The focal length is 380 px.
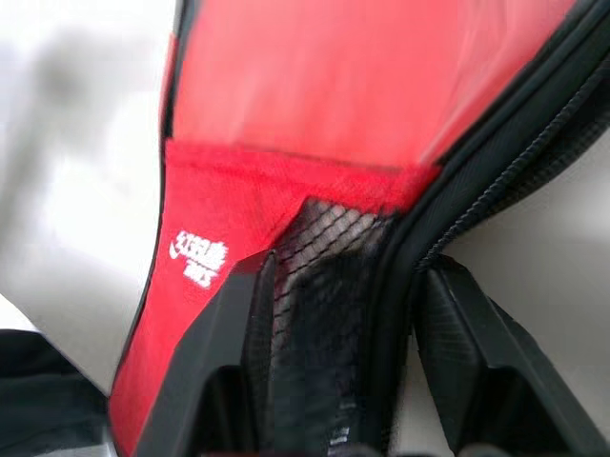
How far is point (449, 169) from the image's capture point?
73 mm

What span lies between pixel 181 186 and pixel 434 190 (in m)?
0.083

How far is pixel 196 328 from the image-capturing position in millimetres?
68

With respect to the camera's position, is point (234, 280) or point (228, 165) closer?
point (234, 280)

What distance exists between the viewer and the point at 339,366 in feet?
0.280

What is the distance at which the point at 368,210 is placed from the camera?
8.0 cm

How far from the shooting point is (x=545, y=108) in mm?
65

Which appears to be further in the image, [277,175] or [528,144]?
[277,175]

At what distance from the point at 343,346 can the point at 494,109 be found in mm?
58

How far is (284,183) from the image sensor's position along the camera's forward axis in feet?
0.316

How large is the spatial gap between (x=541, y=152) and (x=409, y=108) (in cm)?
2.8

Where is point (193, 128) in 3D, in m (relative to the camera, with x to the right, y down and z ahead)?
(-0.036, -0.034, 0.127)

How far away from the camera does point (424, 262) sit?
3.00 inches

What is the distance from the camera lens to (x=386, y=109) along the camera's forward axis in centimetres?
8.7

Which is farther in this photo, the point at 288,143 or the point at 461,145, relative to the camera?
the point at 288,143

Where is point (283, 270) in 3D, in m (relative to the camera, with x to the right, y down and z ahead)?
(-0.004, 0.011, 0.096)

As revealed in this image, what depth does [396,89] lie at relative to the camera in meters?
0.086

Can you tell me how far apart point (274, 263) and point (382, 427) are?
0.142ft

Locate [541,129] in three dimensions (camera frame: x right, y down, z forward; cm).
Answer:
(4.3, -1.8, 6.6)

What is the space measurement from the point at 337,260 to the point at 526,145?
4.3 centimetres

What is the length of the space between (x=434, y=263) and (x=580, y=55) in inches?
1.74
